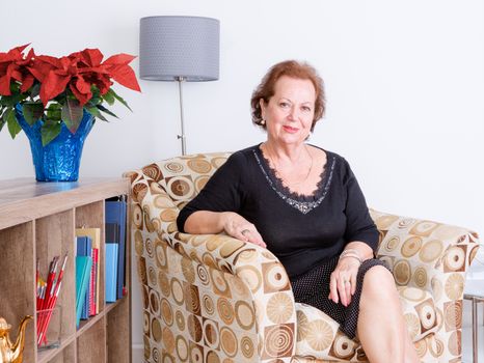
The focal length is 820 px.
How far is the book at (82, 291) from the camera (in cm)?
239.8
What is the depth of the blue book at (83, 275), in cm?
245.5
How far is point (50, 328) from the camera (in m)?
2.139
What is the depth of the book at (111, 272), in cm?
273.1
